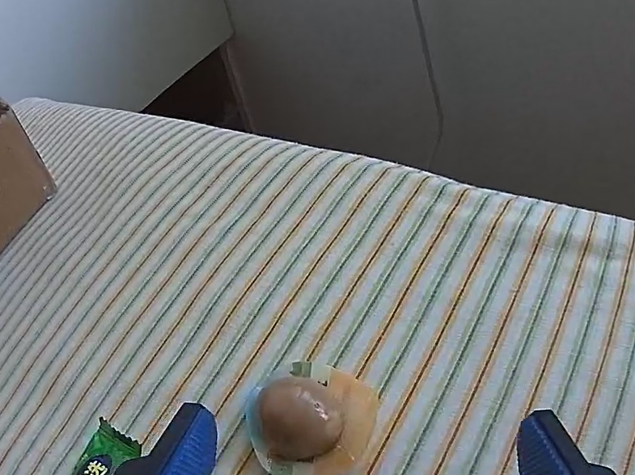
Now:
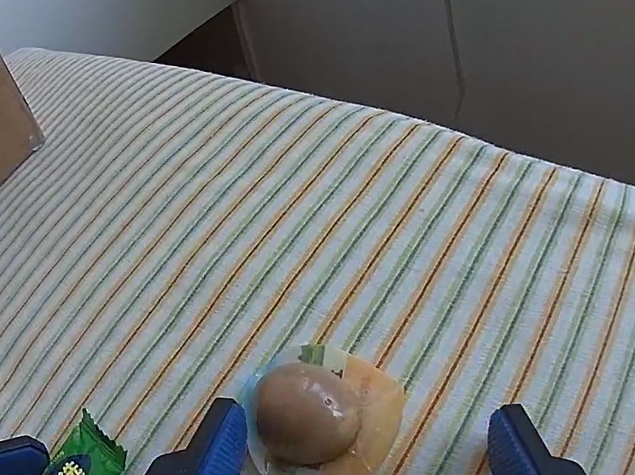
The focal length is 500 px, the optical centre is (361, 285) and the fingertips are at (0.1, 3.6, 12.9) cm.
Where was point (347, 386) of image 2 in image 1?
[331, 394]
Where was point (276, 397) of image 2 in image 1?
[274, 405]
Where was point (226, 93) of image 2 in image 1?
[221, 144]
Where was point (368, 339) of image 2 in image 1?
[349, 355]
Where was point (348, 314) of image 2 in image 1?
[332, 335]
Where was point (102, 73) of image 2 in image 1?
[106, 125]
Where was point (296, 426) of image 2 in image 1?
[291, 428]
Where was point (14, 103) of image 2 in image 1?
[29, 157]
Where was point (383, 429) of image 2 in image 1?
[361, 428]
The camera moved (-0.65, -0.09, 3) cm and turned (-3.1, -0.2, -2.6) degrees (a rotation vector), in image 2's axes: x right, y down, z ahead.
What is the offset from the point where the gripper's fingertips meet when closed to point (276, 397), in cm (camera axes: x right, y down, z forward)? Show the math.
Same point in image 1: (274, 405)
Lens distortion: small
With the camera's turn undone = (274, 405) rotated by (3.1, 0.2, 2.6) degrees = (272, 373)
Parallax in y = 373 - 397 = -24 px
Pixels from centre = 373 - 285 = 88 px
Depth = (focal length · move down - pixels from centre · move ahead) / parallax = (500 · (-0.09) - 88 · 3) / (-24) = (-45 - 264) / (-24) = -309 / (-24) = 12.9 cm
Right of the camera ≈ -2.3 cm
Down from the camera ≈ 3.0 cm
From the fingertips = (right, down, depth) - fingertips = (-2.3, 3.0, 12.9) - (0.1, 3.6, 12.9) = (-2.4, -0.6, 0.0) cm
Between the fingers? maybe
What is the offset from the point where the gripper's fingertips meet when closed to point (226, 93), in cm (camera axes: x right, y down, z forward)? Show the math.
Same point in image 1: (221, 144)
Lens distortion: too large to triangulate
Depth ≈ 22.3 cm
Right of the camera ≈ -6.5 cm
Down from the camera ≈ -9.3 cm
From the fingertips = (right, down, depth) - fingertips = (-6.5, -9.3, 22.3) - (0.1, 3.6, 12.9) = (-6.6, -12.9, 9.4) cm
Between the fingers? no
